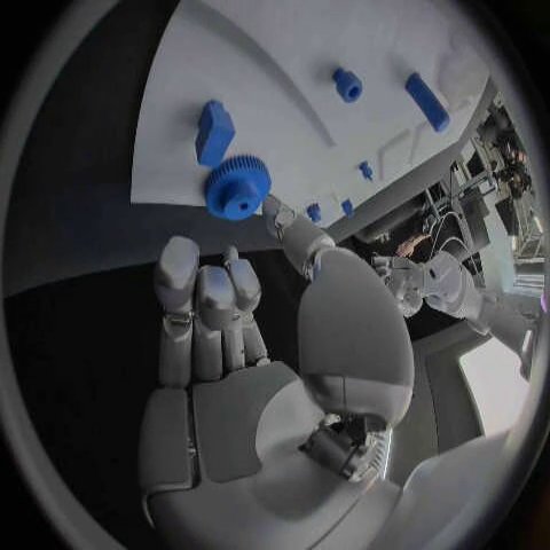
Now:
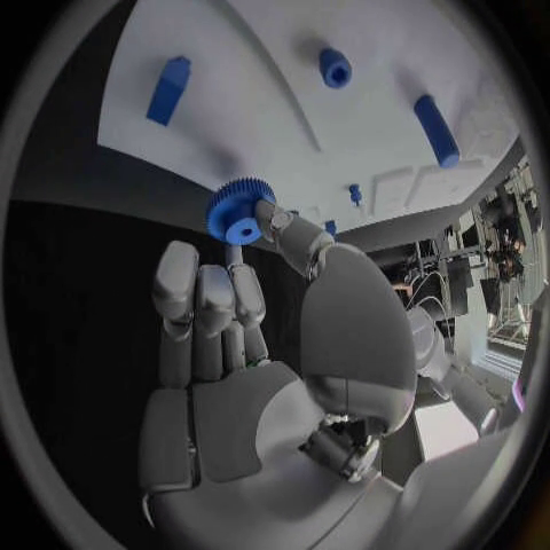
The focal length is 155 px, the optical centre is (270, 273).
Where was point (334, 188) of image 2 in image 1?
[346, 171]
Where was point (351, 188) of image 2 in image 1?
[361, 166]
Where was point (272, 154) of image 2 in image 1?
[294, 160]
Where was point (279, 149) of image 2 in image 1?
[300, 155]
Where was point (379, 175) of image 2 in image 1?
[384, 146]
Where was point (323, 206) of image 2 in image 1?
[339, 190]
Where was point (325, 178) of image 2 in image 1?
[339, 165]
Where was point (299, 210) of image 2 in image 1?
[317, 199]
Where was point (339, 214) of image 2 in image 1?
[353, 192]
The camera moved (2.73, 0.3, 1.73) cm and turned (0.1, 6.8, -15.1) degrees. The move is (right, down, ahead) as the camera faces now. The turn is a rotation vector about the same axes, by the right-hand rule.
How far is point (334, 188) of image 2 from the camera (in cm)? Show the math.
Same point in image 1: (346, 171)
Lens distortion: too large to triangulate
Depth ~ 16.9 cm
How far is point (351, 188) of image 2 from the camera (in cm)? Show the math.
Same point in image 1: (361, 166)
Lens distortion: too large to triangulate
Depth ~ 16.3 cm
